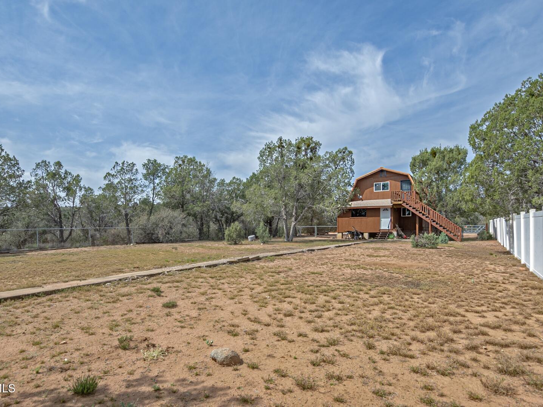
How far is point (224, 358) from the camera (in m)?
3.408
